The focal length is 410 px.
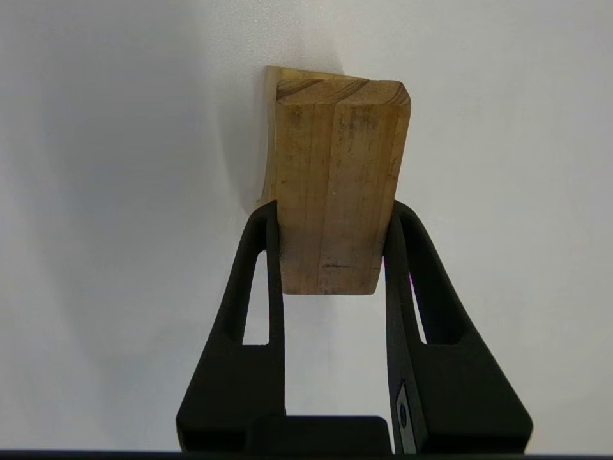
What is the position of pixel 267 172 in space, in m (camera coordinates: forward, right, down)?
(0.172, -0.017, -0.024)

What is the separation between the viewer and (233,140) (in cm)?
16.3

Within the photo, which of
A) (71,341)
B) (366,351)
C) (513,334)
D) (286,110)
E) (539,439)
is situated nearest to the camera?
(286,110)

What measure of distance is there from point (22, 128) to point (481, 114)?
186 millimetres

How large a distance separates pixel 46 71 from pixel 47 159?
0.101 ft

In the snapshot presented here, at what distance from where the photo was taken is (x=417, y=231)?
0.386 feet

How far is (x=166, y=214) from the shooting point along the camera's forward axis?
16.7 cm

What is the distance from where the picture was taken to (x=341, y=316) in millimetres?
210

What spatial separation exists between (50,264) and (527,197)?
22.3 centimetres

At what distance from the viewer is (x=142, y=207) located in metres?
0.163

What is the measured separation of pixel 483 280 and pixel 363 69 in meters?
0.132

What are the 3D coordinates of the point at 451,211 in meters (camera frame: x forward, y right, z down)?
(0.205, 0.070, -0.009)

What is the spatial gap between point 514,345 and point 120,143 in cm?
24.3

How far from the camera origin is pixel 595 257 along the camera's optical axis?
243 millimetres

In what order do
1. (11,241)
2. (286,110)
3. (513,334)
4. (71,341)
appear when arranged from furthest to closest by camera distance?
(513,334)
(71,341)
(11,241)
(286,110)

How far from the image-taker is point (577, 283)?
247mm

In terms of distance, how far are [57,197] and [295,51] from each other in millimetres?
107

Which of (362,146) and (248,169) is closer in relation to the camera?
(362,146)

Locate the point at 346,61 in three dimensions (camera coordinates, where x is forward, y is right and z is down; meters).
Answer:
(0.164, 0.016, -0.067)

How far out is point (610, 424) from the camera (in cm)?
31.4

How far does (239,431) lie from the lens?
0.219 feet

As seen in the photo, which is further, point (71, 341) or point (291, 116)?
point (71, 341)

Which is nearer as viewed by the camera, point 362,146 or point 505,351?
point 362,146
